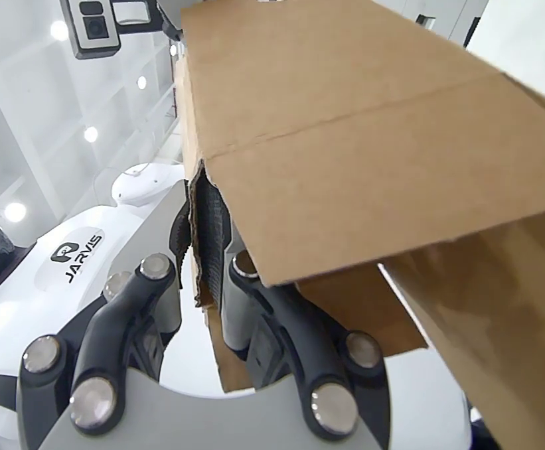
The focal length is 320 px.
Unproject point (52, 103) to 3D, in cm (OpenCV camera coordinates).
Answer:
(-306.0, -165.4, 383.6)

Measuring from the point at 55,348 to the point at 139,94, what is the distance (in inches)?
233.05

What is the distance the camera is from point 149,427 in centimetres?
5.8

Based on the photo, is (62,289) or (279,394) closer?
(279,394)

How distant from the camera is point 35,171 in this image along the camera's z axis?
3.759 metres

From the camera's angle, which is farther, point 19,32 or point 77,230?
point 19,32

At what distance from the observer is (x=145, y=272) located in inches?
3.26

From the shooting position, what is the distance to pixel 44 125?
12.519 ft

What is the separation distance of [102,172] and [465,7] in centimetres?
506.1

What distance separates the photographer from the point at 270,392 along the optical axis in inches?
2.65

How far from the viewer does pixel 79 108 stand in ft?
13.726

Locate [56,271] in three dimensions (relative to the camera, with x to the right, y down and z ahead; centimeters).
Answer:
(-25.5, 5.9, 34.7)

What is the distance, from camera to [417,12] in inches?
28.42

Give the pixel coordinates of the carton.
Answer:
(341, 113)

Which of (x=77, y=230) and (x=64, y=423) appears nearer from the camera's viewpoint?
(x=64, y=423)

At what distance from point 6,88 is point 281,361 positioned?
487.8cm

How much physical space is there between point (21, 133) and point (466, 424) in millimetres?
4849

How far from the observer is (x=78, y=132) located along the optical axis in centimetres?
419.5
